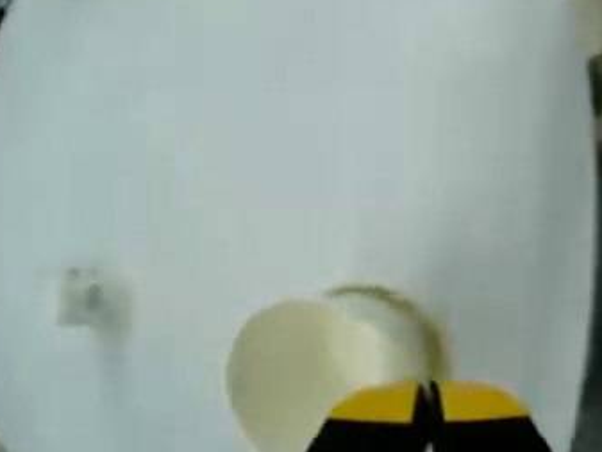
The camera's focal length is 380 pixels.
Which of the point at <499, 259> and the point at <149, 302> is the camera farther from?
The point at <149, 302>
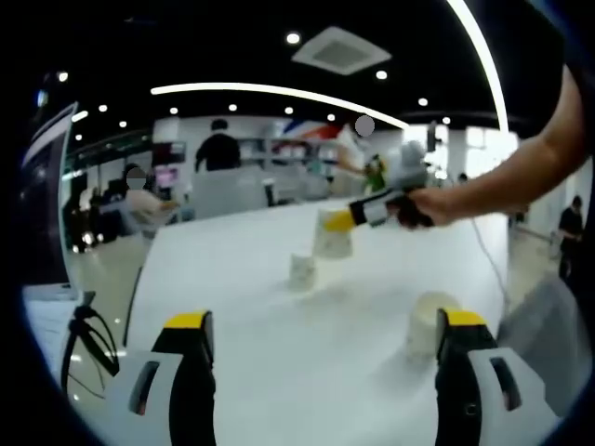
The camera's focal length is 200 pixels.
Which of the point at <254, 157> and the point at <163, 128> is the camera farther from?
The point at <254, 157>
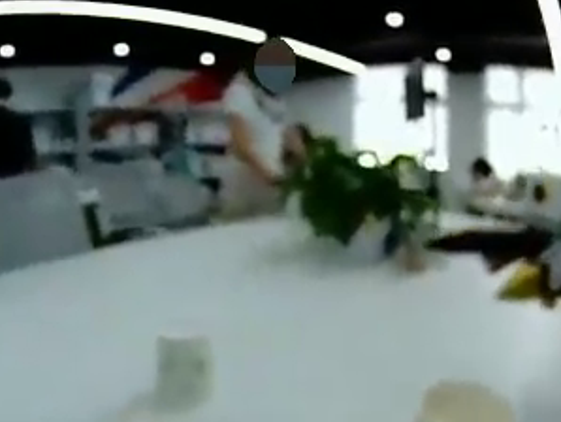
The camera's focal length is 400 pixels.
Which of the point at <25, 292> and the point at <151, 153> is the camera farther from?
The point at <151, 153>
